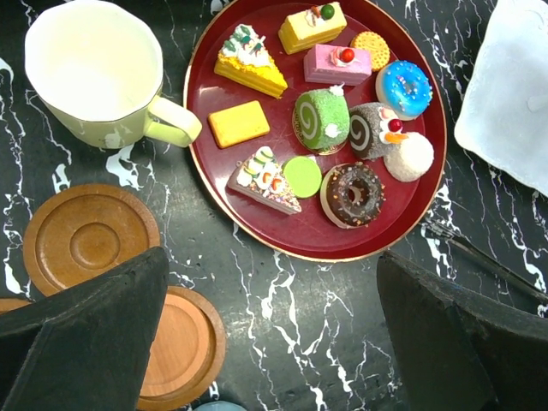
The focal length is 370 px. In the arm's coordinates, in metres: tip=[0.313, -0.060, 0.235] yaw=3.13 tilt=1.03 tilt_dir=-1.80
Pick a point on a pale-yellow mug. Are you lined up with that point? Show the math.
Pale-yellow mug: at (92, 59)
Where the gripper would land if lowered vertically: (196, 251)
Error right in the image ≈ -0.085 m
Error up in the image ≈ 0.125 m
Image right, in the arm's axes = (cos(yaw), sin(yaw)) = (cos(3.13), sin(3.13)) = (-1.000, 0.012)
Image up, in the arm's axes = (-sin(yaw), cos(yaw)) = (-0.012, -1.000)
Move = error right × image right + error up × image up = -0.085 × (-1.000, 0.012) + 0.125 × (-0.012, -1.000) = (0.084, -0.126) m
New position = tip + move = (0.313, -0.060) + (0.084, -0.126) = (0.397, -0.186) m
Length of the move = √(0.084² + (-0.126)²) = 0.151 m
Lined up (within 0.02 m)? 0.151 ≥ 0.02, so no
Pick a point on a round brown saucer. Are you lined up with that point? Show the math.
Round brown saucer: at (92, 226)
Where the gripper would land if lowered vertically: (196, 251)
Error right in the image ≈ -0.091 m
Error up in the image ≈ 0.022 m
Image right, in the arm's axes = (cos(yaw), sin(yaw)) = (cos(3.13), sin(3.13)) = (-1.000, 0.012)
Image up, in the arm's axes = (-sin(yaw), cos(yaw)) = (-0.012, -1.000)
Move = error right × image right + error up × image up = -0.091 × (-1.000, 0.012) + 0.022 × (-0.012, -1.000) = (0.091, -0.023) m
New position = tip + move = (0.313, -0.060) + (0.091, -0.023) = (0.404, -0.083) m
Length of the move = √(0.091² + (-0.023)²) = 0.094 m
Lined up (within 0.02 m)? 0.094 ≥ 0.02, so no
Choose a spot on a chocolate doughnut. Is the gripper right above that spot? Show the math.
Chocolate doughnut: at (352, 188)
Where the gripper would land if lowered vertically: (196, 251)
Error right in the image ≈ 0.161 m
Error up in the image ≈ 0.069 m
Image right, in the arm's axes = (cos(yaw), sin(yaw)) = (cos(3.13), sin(3.13)) = (-1.000, 0.012)
Image up, in the arm's axes = (-sin(yaw), cos(yaw)) = (-0.012, -1.000)
Move = error right × image right + error up × image up = 0.161 × (-1.000, 0.012) + 0.069 × (-0.012, -1.000) = (-0.162, -0.067) m
New position = tip + move = (0.313, -0.060) + (-0.162, -0.067) = (0.151, -0.127) m
Length of the move = √((-0.162)² + (-0.067)²) = 0.175 m
Lined up (within 0.02 m)? 0.175 ≥ 0.02, so no
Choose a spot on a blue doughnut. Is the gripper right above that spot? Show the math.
Blue doughnut: at (402, 83)
Where the gripper would land if lowered vertically: (196, 251)
Error right in the image ≈ 0.215 m
Error up in the image ≈ 0.188 m
Image right, in the arm's axes = (cos(yaw), sin(yaw)) = (cos(3.13), sin(3.13)) = (-1.000, 0.012)
Image up, in the arm's axes = (-sin(yaw), cos(yaw)) = (-0.012, -1.000)
Move = error right × image right + error up × image up = 0.215 × (-1.000, 0.012) + 0.188 × (-0.012, -1.000) = (-0.217, -0.185) m
New position = tip + move = (0.313, -0.060) + (-0.217, -0.185) = (0.096, -0.245) m
Length of the move = √((-0.217)² + (-0.185)²) = 0.285 m
Lined up (within 0.02 m)? 0.285 ≥ 0.02, so no
